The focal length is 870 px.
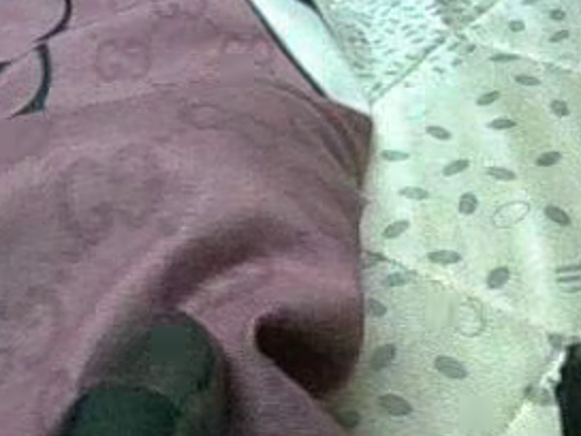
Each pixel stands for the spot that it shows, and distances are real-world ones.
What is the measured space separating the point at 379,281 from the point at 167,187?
99 mm

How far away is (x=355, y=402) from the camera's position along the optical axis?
0.638 feet

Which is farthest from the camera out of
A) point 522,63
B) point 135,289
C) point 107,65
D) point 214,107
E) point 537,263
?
point 522,63

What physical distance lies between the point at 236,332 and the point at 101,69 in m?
0.153

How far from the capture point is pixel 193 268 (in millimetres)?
126

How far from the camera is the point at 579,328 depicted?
20.4 centimetres

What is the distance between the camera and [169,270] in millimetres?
123

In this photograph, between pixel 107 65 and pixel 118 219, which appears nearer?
pixel 118 219

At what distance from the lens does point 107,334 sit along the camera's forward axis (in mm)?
115

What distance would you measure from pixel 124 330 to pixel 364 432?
0.293ft

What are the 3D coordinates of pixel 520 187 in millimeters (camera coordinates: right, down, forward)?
(64, -8, 245)

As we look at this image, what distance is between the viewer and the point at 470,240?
0.756 feet

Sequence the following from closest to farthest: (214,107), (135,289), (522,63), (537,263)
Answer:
(135,289) → (214,107) → (537,263) → (522,63)

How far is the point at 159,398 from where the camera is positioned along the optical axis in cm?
7.6

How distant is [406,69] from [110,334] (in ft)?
0.666

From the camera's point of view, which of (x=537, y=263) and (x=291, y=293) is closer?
(x=291, y=293)

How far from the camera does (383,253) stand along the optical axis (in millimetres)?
231

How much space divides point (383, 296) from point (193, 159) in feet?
0.297

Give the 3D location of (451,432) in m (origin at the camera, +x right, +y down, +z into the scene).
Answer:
(0.035, 0.047, 0.186)

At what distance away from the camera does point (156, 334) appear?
0.092m

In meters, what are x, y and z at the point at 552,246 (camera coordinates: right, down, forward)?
(0.068, 0.008, 0.226)

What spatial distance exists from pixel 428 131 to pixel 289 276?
14.2cm
